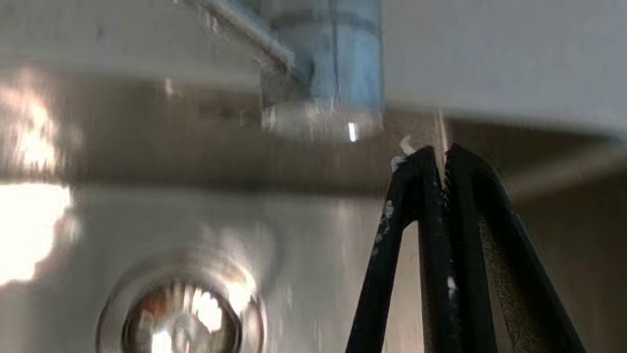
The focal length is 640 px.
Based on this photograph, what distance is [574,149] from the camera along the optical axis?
1.343 feet

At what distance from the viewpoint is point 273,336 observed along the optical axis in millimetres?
506

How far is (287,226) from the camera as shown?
0.53m

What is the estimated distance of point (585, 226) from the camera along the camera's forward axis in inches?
16.30

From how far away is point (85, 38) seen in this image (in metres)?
0.27

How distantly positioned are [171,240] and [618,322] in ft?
1.05

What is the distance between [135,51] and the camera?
0.923 feet

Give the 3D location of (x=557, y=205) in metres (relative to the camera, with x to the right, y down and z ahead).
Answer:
(0.172, 0.020, 0.432)

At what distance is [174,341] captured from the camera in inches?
18.83

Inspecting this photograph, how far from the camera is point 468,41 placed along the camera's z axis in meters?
0.36

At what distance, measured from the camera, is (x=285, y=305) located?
0.51 metres

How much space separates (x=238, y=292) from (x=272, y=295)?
0.091 feet

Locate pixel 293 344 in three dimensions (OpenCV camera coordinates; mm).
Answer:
(-15, 134, 511)

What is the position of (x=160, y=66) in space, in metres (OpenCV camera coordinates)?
(-0.065, -0.047, 0.286)
